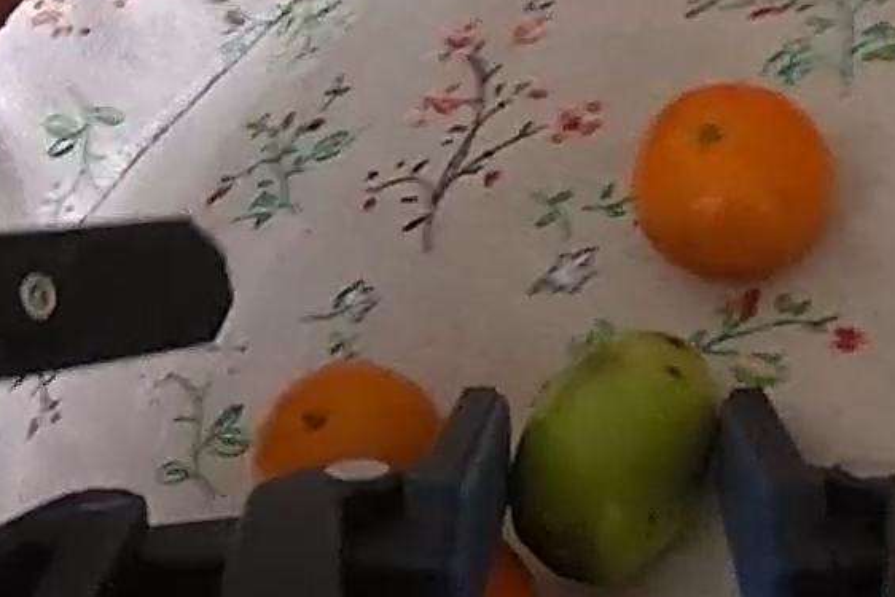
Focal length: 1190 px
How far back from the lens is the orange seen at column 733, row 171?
From the lens, the orange seen at column 733, row 171 is about 184 millimeters away.
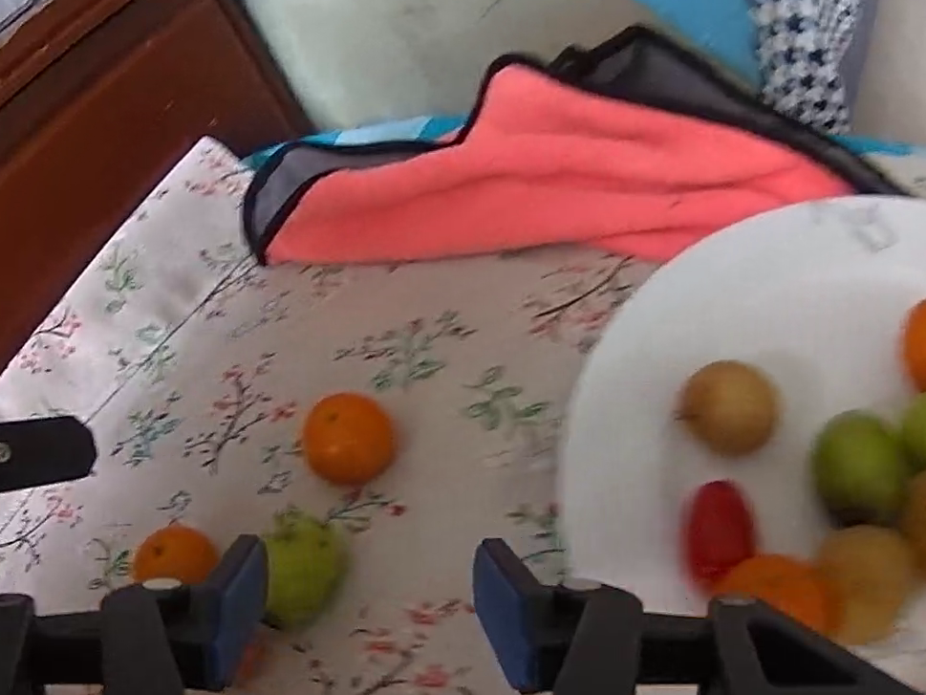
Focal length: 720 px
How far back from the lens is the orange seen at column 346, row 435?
From the lens, the orange seen at column 346, row 435 is about 243 millimeters away.
